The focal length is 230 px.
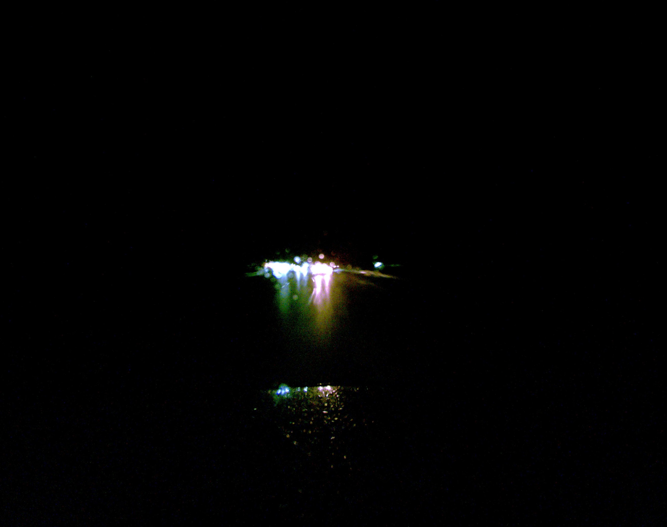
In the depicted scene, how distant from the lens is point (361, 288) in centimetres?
1445

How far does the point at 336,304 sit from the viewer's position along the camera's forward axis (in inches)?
376

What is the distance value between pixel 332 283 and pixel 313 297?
756cm

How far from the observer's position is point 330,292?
1311 centimetres

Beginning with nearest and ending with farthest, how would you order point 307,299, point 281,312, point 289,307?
point 281,312 → point 289,307 → point 307,299

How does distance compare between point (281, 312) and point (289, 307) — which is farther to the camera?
point (289, 307)

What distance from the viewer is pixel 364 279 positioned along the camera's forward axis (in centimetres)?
1998

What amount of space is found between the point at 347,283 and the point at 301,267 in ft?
123

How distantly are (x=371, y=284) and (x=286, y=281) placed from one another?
32.6 ft

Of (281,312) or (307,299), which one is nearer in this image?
(281,312)

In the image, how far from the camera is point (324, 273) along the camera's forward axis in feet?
111

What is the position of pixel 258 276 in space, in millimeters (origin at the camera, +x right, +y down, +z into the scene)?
(-9747, 1351, 29977)

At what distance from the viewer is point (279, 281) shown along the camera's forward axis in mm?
23045

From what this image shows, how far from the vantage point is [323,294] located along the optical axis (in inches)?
494

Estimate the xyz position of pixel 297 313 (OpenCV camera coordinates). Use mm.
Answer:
(-1298, 1643, 8116)

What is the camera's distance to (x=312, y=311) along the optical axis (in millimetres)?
8243

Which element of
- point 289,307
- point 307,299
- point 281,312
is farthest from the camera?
point 307,299

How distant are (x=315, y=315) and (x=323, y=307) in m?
1.52

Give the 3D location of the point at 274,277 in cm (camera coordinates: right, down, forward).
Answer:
(-798, 149, 3099)

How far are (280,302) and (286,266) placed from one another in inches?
2349

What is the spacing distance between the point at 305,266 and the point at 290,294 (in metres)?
42.3

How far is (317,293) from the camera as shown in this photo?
13.1 m
